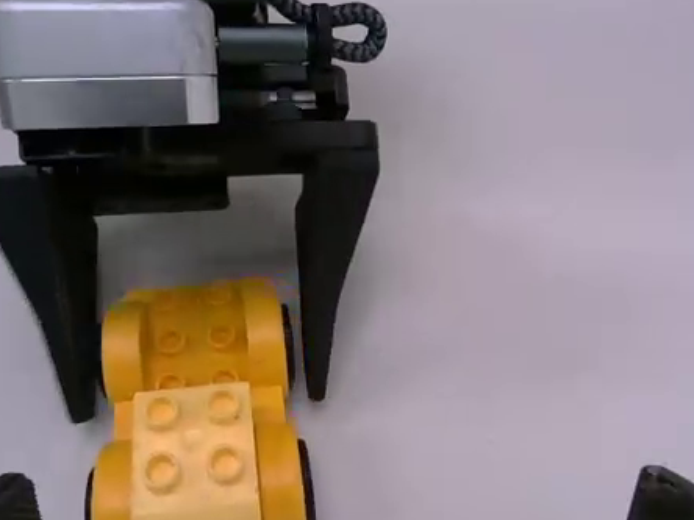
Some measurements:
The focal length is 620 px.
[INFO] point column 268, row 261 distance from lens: 244mm
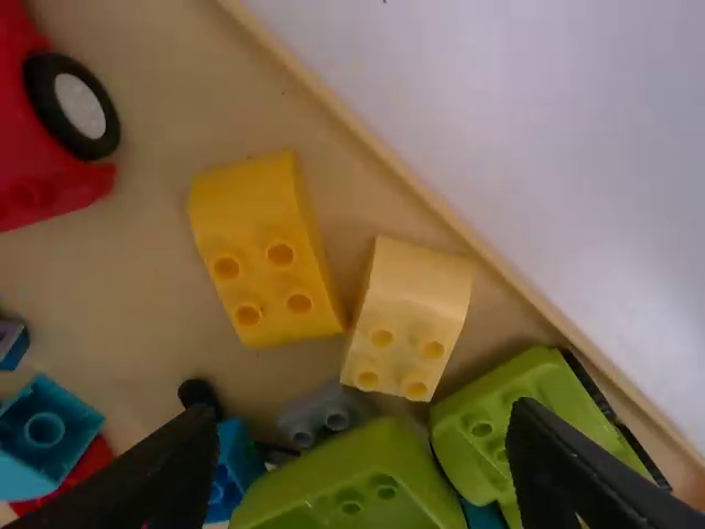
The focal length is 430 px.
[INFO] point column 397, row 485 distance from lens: 130mm
